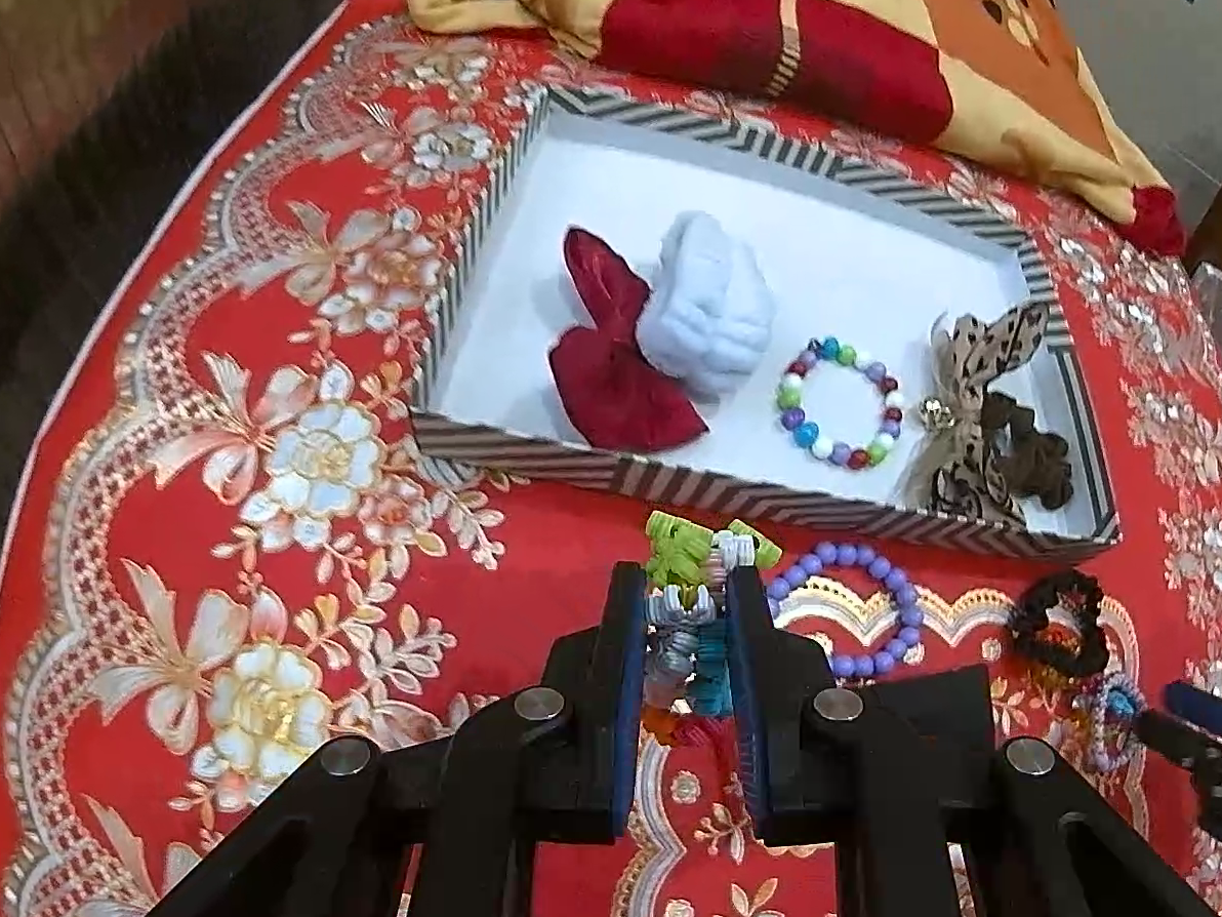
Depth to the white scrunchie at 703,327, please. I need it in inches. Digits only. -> 9.7
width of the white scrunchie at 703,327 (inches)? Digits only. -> 2.0
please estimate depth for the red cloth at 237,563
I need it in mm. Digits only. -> 197
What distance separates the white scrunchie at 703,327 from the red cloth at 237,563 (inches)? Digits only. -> 8.2
